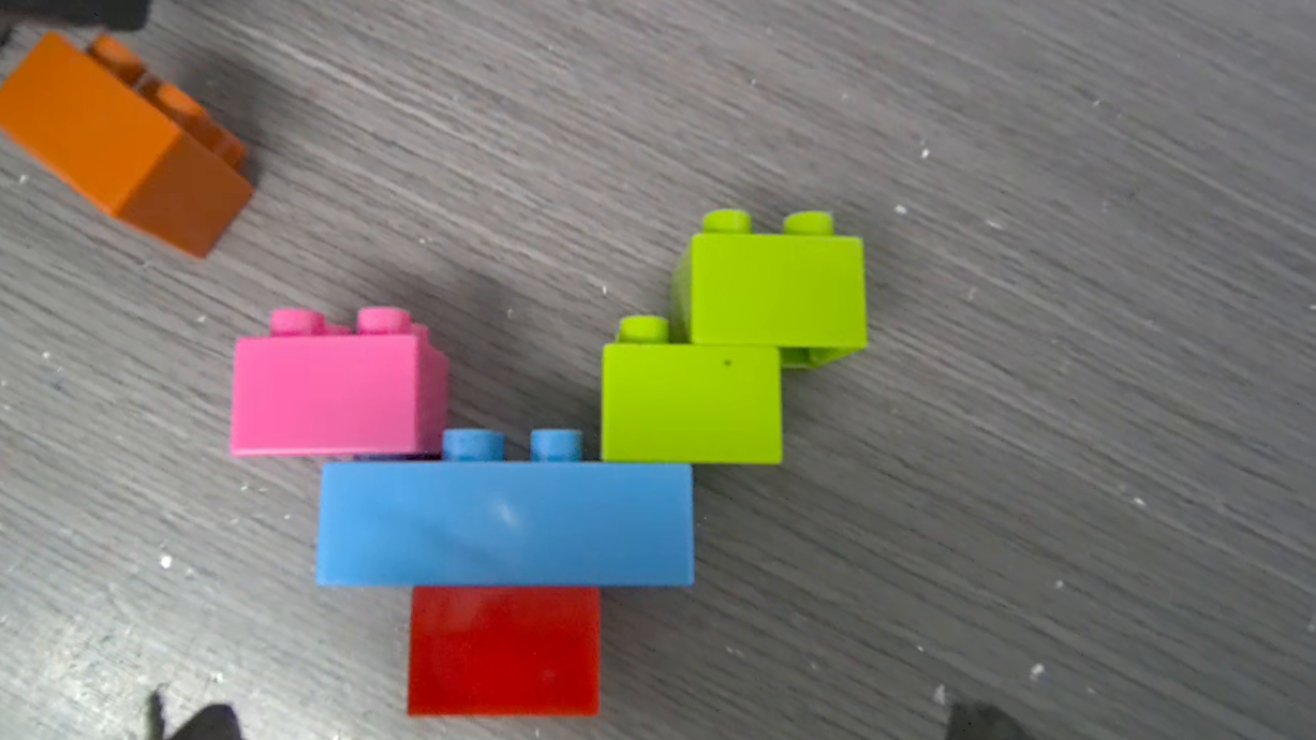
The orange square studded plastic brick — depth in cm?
Roughly 13 cm
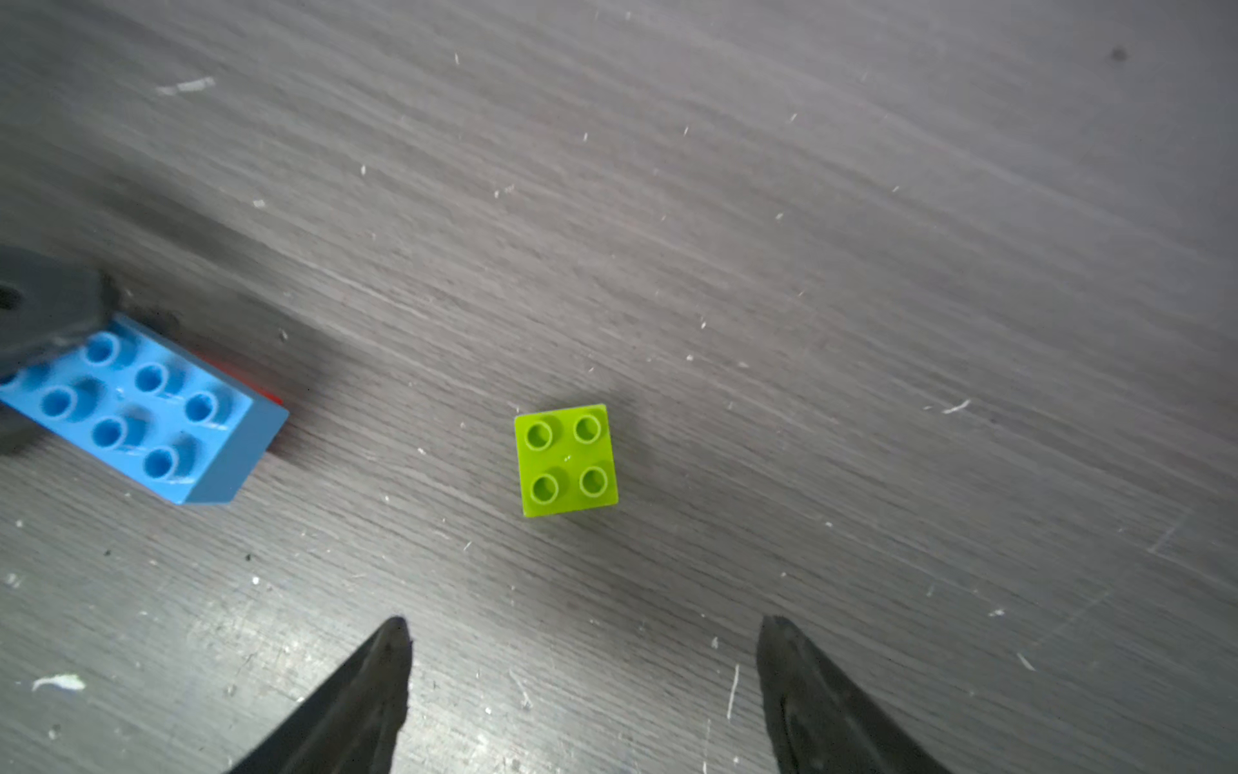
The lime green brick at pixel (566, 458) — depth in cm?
Roughly 14 cm
